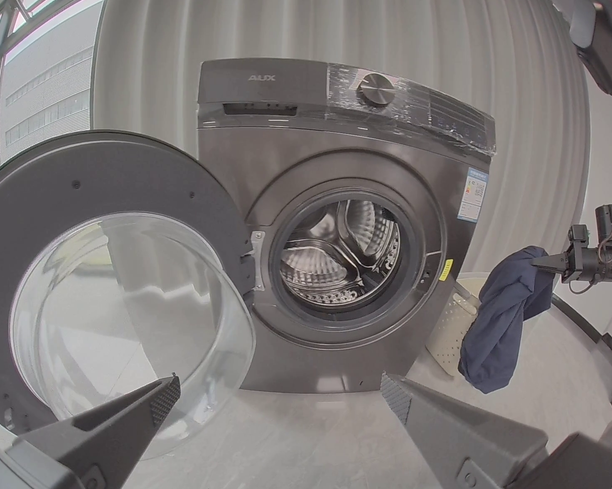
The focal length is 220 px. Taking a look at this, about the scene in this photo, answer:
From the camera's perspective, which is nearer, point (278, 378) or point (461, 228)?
point (461, 228)

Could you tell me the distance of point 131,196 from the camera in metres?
0.170

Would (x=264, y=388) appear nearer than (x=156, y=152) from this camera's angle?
No

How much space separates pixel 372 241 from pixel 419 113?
478mm

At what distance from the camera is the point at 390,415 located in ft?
1.775

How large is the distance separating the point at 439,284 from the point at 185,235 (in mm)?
533

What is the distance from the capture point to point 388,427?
19.75 inches

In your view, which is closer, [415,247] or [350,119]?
[350,119]

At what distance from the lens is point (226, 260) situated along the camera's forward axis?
0.309 metres

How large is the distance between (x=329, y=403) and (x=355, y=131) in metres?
0.725

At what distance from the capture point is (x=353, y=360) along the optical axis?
0.537m

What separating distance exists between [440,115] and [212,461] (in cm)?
91.3

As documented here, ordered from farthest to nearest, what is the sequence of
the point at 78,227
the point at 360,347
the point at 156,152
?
the point at 360,347
the point at 156,152
the point at 78,227

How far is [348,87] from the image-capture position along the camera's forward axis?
0.314 meters

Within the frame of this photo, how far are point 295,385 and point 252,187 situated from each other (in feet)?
1.851

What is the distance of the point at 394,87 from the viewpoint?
0.322m

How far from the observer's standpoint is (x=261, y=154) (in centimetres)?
34.3

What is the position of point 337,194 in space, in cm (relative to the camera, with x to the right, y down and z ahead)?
(5.5, -8.8, 38.1)

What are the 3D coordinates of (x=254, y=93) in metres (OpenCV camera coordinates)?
(-0.073, -0.240, 0.298)

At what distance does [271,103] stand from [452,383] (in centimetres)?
105.1

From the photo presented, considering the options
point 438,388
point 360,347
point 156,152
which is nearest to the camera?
point 156,152

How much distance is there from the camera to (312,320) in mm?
482

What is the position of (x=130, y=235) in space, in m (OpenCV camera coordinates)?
(-0.176, -0.014, 0.176)
